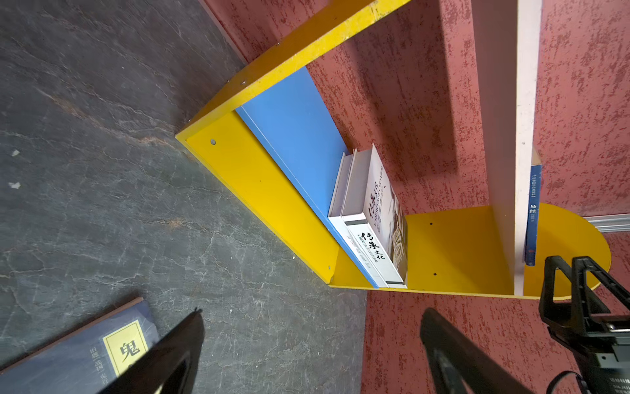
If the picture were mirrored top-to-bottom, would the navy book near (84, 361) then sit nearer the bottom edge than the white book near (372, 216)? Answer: no
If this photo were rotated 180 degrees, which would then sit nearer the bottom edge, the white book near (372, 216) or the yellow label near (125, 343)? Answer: the white book
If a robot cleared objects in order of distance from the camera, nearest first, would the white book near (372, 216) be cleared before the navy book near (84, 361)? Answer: no
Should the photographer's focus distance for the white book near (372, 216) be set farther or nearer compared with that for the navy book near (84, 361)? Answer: farther
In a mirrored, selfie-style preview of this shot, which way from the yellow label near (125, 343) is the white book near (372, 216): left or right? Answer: left
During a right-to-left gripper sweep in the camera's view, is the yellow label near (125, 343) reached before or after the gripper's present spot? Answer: after
